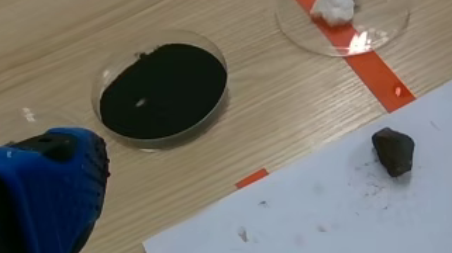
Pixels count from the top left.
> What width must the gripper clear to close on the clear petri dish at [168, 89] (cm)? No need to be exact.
9
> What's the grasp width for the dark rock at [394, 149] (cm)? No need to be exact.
2
